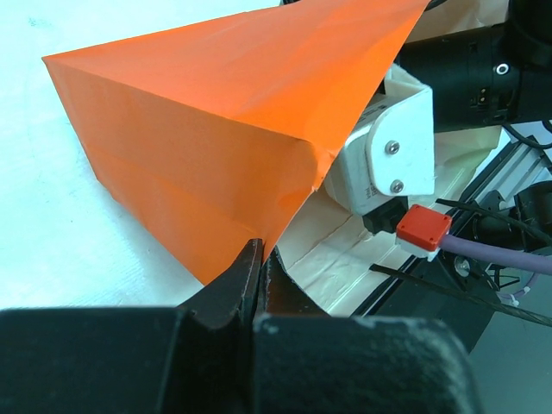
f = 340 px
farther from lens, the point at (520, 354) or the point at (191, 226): The point at (520, 354)
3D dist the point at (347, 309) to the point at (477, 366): 21.4 cm
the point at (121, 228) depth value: 31.5 cm
